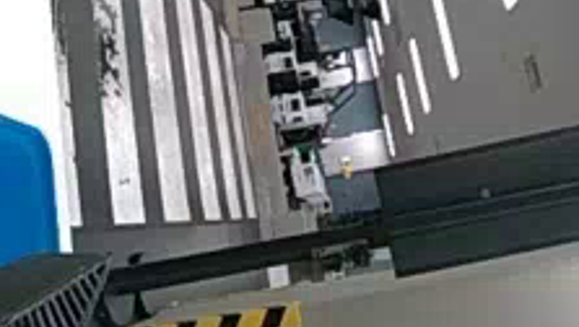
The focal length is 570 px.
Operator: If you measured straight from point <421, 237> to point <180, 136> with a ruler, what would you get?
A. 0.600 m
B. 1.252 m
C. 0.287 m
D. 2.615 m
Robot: D. 2.615 m
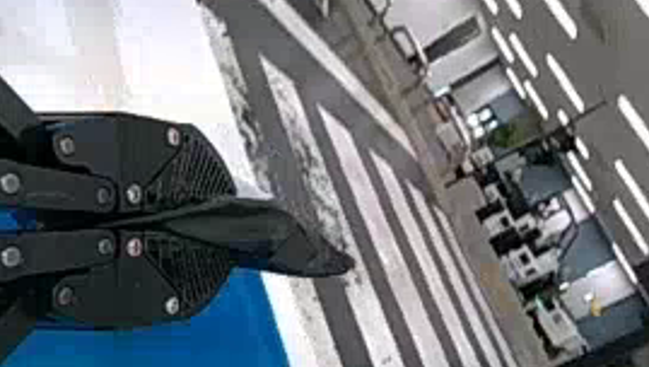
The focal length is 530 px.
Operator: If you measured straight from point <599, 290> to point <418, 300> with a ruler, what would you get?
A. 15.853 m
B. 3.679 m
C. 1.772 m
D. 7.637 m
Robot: D. 7.637 m
